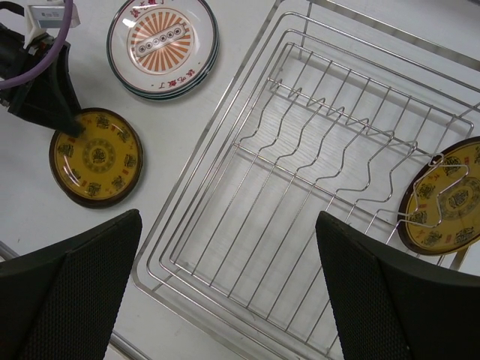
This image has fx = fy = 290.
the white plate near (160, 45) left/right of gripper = Left.
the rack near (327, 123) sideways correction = 13.3 cm to the right.
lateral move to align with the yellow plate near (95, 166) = 22.8 cm to the left.
